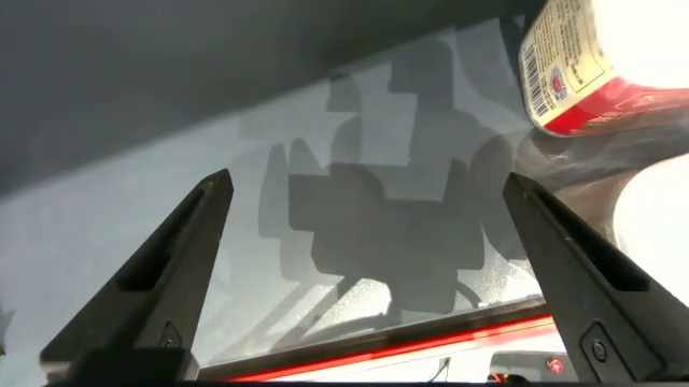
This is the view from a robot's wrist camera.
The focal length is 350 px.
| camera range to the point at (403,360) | 0.170m |
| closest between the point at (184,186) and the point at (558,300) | The point at (558,300) |
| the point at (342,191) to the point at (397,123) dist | 0.045m |
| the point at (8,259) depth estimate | 0.223m |
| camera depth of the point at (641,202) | 0.087m |
